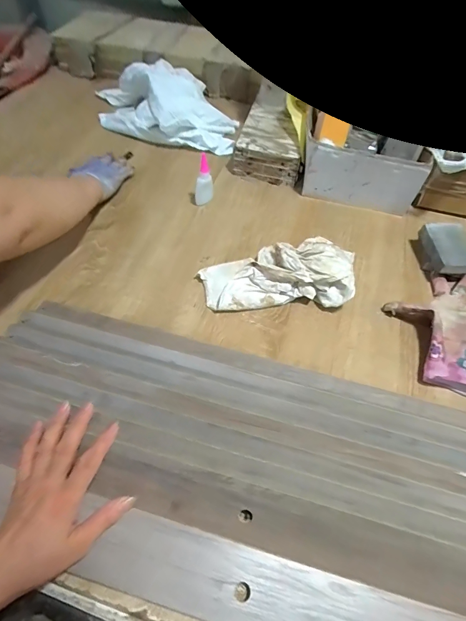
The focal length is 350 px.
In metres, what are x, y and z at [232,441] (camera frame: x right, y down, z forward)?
(0.000, 0.142, 0.384)

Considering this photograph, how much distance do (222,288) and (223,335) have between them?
77 mm

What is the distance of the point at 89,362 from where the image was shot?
435mm

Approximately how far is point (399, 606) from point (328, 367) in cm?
26.0

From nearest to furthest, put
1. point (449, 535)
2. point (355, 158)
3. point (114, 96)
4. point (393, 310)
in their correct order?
point (449, 535) < point (393, 310) < point (355, 158) < point (114, 96)

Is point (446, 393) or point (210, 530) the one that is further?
point (446, 393)

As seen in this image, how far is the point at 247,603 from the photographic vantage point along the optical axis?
0.34 metres

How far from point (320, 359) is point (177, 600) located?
0.32 metres

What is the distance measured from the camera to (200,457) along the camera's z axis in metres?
0.37

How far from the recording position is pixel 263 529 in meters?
0.36

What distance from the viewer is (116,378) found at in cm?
42.3

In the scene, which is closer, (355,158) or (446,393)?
(446,393)

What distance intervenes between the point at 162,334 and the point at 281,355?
0.563ft

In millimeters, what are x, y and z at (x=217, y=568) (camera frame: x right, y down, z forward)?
(-15, 255, 351)

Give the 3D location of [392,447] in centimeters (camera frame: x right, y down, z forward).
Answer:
(17.7, 15.2, 39.2)

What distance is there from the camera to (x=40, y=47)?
0.96 meters

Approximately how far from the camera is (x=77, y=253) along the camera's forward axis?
59.7 cm

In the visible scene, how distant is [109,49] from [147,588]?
1.12 m

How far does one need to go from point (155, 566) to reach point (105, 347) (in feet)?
0.80

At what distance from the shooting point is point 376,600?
33.5cm

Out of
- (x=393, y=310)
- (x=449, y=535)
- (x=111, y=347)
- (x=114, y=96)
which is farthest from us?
(x=114, y=96)

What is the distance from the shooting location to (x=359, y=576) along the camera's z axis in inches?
13.85

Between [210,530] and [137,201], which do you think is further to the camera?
[137,201]
